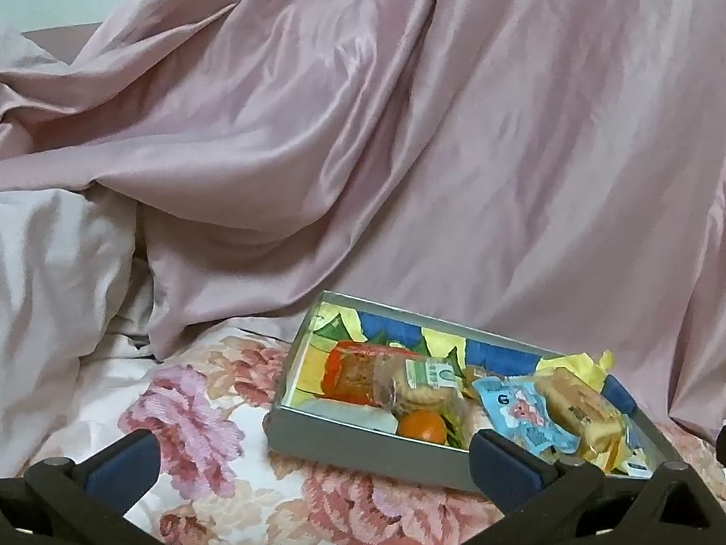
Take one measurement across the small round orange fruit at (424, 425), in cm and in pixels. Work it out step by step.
Real size ≈ 3.4 cm
Edges: (399, 420), (446, 430)
Apparent size = √((446 - 399)² + (430 - 420)²) = 48 px
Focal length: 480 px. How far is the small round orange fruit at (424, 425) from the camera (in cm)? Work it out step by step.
Distance from the camera = focal length · real size / apparent size = 480 · 3.4 / 48 = 34.0 cm
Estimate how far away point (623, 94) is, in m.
0.45
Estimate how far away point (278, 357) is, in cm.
42.9
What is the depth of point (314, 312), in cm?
47.9
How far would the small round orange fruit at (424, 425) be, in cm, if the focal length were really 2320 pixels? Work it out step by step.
Distance from the camera = focal length · real size / apparent size = 2320 · 3.4 / 48 = 164.3 cm
